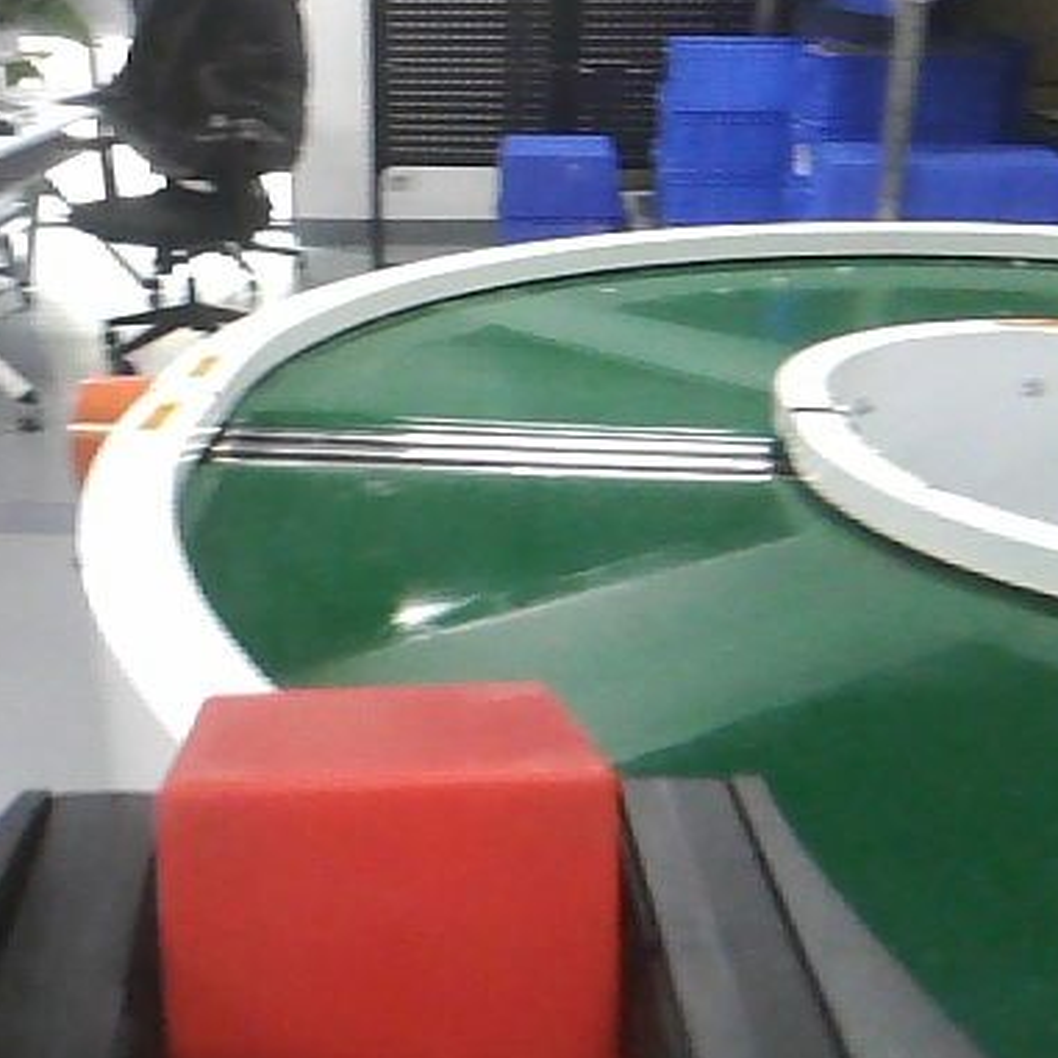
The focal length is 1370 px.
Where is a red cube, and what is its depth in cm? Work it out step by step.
Location: (387, 948)
Opposite edges: (163, 964), (624, 949)
Apparent size = √((624 - 163)² + (964 - 949)²) = 461 px
Actual size ≈ 3.5 cm
Depth = focal length × actual size / apparent size = 1370 × 3.5 / 461 = 10.4 cm
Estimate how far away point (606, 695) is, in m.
0.786
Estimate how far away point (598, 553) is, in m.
0.976
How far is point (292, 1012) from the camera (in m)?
0.103
